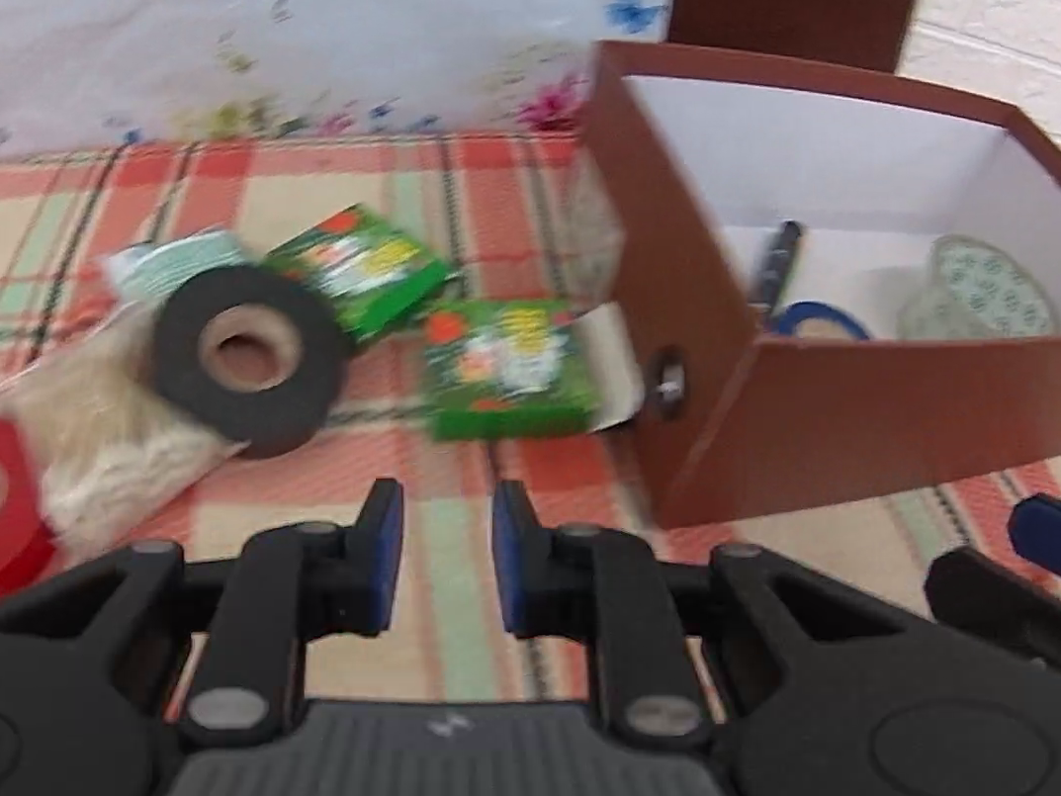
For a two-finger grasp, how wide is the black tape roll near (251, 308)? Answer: Approximately 75 millimeters
